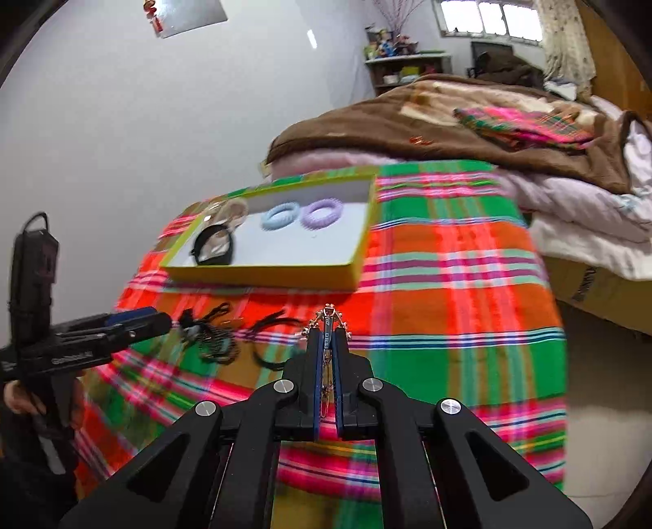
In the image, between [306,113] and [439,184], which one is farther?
[306,113]

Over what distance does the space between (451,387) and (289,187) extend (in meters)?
0.31

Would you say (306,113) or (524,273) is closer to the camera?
(524,273)

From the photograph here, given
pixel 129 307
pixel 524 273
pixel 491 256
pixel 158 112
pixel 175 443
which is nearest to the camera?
pixel 175 443

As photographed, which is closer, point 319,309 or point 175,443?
point 175,443

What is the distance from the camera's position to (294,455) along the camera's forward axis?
0.14 m

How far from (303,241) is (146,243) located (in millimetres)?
933

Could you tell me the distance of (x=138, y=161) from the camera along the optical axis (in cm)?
72.9

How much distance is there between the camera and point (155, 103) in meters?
0.68

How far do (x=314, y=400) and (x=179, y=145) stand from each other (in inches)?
45.59

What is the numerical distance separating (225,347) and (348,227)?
0.18 meters

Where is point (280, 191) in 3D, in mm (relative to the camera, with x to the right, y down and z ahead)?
(-61, -117, 339)

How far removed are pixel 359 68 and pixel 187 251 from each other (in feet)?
7.17

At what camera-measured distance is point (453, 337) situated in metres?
0.16

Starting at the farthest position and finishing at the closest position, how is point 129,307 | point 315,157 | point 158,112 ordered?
point 158,112 → point 315,157 → point 129,307

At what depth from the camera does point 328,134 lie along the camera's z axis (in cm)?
50.1

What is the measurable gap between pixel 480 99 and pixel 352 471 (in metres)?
1.14

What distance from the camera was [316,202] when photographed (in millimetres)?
319

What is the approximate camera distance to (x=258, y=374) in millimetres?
186

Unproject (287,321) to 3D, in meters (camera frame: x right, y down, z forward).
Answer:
(-0.031, 0.042, 0.214)

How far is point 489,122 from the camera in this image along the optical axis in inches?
17.80

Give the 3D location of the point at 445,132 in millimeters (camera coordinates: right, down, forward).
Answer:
(292, -340, 484)

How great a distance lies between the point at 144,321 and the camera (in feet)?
0.51
